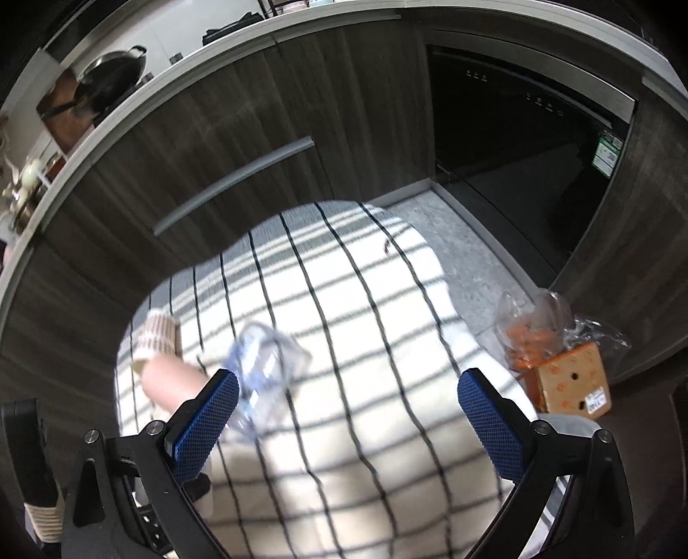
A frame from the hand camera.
Query: How far is point (x=462, y=152) from me, looking through this camera? Measure in cm.
Result: 68.3cm
Query: Which of point (x=516, y=185) and point (x=287, y=374) is the camera farther from?
Result: point (x=516, y=185)
Query: Are the camera and point (x=224, y=255) separated by more than 100cm?
Result: nope
Query: Check whether point (x=416, y=278) lies at a greater depth than point (x=339, y=122).
Result: nope
Query: From point (x=462, y=152), how far is point (x=308, y=160)? Measure in cm.
Result: 48.7cm
